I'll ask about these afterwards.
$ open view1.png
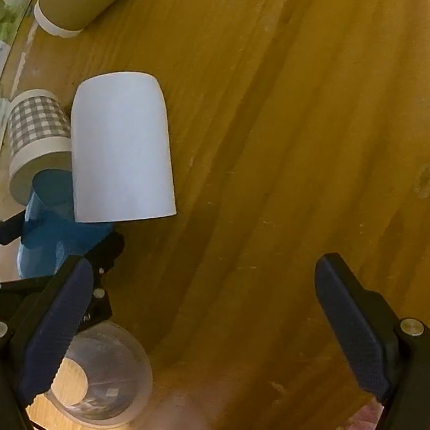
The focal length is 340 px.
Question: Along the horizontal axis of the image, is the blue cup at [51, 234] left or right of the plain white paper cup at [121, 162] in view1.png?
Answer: Left.

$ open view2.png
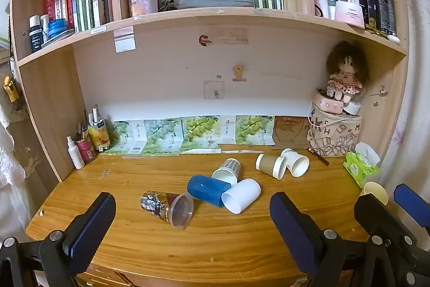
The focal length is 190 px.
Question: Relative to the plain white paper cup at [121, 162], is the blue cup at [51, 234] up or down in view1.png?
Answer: Down.

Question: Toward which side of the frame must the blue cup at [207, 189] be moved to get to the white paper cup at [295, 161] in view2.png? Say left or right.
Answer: Right.

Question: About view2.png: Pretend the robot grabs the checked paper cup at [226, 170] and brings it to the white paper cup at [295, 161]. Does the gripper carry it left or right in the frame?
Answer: Right.

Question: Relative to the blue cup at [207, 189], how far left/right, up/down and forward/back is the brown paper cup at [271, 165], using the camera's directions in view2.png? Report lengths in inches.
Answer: Right: 7.6 inches / up: 2.0 inches / forward: 2.1 inches.

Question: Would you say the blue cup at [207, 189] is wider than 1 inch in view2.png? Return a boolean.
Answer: True

